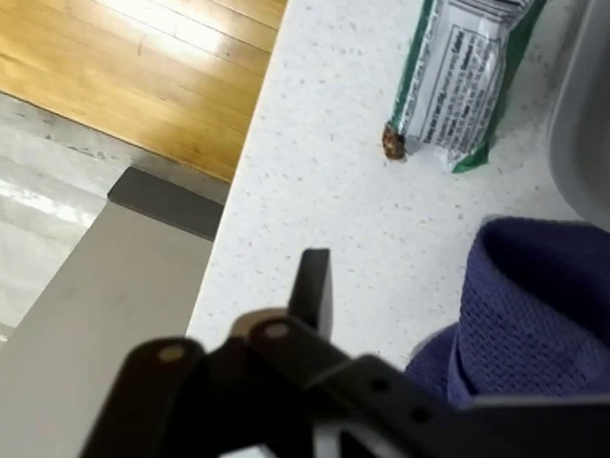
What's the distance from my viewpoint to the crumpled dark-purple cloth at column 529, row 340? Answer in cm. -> Roughly 26.3 centimeters.
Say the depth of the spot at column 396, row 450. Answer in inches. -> Roughly 3.2 inches.
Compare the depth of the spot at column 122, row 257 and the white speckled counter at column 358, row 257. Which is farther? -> The spot at column 122, row 257.
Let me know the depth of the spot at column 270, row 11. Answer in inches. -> Roughly 46.6 inches.
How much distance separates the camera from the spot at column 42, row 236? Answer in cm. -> Roughly 186.6 centimeters.
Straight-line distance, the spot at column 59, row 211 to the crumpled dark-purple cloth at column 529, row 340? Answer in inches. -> Roughly 66.8 inches.
